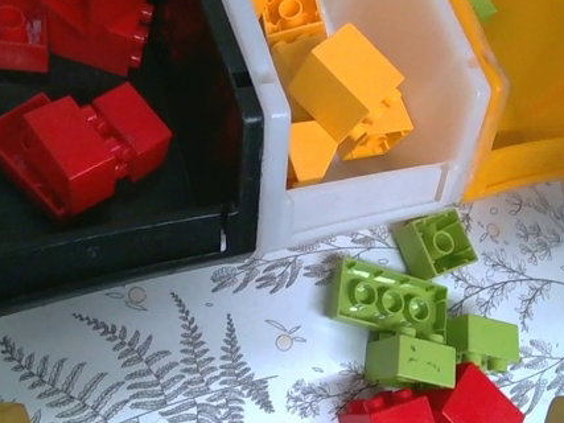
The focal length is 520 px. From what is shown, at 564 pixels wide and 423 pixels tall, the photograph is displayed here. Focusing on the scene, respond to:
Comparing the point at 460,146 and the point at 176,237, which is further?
the point at 460,146

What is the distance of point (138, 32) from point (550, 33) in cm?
25.8

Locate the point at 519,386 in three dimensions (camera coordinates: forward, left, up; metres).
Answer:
(0.287, -0.135, -0.100)

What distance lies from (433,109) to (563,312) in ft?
0.52

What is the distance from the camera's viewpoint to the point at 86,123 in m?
0.19

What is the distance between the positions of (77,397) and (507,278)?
9.81 inches

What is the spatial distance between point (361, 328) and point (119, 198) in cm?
13.7

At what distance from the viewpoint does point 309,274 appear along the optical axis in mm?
266

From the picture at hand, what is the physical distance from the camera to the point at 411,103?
0.28m

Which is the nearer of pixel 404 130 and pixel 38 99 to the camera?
pixel 38 99

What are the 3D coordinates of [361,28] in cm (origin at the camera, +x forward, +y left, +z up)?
(30.9, -4.7, 10.8)

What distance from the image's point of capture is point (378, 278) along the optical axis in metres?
0.27

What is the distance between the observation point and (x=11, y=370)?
0.20 m

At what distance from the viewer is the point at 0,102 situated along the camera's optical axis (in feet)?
0.78

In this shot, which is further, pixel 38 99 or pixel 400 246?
pixel 400 246

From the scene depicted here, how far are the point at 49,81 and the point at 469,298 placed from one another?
0.25 meters

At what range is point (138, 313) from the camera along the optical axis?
229 millimetres

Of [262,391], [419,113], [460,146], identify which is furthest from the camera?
[419,113]

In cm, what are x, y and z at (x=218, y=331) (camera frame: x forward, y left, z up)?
(23.9, 3.0, -5.6)

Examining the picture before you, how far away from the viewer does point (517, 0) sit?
1.151 feet

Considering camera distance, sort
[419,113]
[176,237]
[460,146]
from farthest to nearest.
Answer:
[419,113] → [460,146] → [176,237]

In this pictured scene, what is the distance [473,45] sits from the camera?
0.26 meters

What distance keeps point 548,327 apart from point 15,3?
1.108ft
